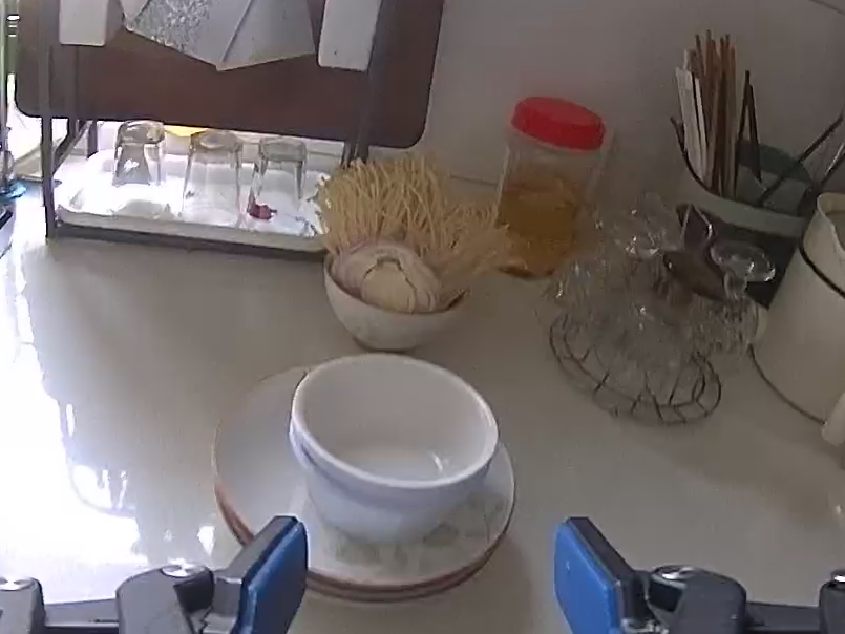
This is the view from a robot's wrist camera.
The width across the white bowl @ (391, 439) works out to 120 mm.
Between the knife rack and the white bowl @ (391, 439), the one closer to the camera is the white bowl.
